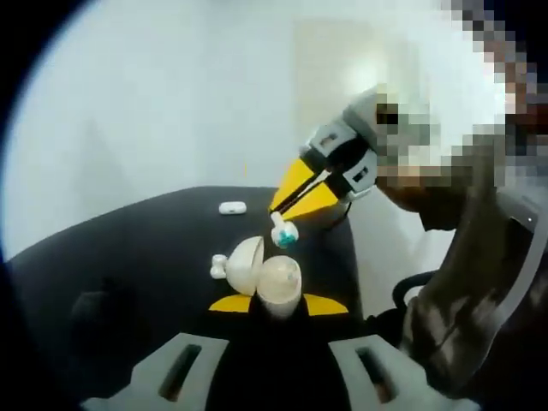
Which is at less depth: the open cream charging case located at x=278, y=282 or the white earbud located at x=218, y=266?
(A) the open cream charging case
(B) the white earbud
A
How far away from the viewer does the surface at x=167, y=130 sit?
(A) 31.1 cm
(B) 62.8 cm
B
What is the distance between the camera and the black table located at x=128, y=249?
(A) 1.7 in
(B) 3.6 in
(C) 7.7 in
C
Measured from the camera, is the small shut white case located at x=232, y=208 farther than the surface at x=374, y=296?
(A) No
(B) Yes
A
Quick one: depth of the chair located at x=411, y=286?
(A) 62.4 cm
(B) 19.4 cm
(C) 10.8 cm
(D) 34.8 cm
D
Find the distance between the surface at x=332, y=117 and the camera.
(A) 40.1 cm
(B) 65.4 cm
B
